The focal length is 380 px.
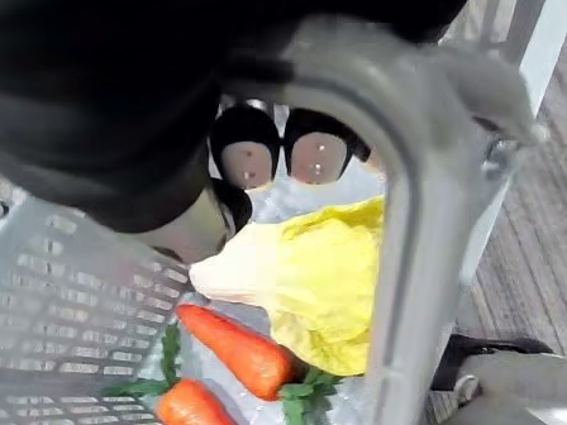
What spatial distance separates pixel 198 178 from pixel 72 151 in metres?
0.030

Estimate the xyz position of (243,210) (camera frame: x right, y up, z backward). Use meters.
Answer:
(-0.012, 0.001, -0.117)

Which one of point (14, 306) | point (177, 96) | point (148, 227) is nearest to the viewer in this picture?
point (177, 96)

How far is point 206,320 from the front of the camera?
381 mm

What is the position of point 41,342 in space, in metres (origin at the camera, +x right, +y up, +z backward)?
(-0.189, -0.101, -0.284)

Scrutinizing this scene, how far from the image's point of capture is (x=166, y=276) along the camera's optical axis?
1.236ft

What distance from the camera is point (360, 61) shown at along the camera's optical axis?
61 millimetres

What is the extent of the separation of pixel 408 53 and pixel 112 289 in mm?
330

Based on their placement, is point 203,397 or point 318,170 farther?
point 203,397

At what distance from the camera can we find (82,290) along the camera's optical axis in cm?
30.2

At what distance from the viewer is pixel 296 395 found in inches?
14.03

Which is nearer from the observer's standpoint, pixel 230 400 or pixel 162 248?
pixel 162 248

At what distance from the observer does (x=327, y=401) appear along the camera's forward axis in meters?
0.375

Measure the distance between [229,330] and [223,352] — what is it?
0.020 meters

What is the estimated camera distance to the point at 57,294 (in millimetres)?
285

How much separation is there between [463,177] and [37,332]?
1.057 feet

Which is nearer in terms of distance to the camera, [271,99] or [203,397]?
[271,99]

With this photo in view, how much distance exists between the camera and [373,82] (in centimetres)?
6.0

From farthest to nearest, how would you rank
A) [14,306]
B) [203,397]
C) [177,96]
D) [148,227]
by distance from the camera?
1. [203,397]
2. [14,306]
3. [148,227]
4. [177,96]

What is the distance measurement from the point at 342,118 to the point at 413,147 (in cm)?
1.3

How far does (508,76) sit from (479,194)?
3.9 centimetres

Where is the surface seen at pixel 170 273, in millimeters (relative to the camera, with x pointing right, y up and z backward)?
(-116, -63, -382)

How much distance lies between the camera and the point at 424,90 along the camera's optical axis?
6.0cm
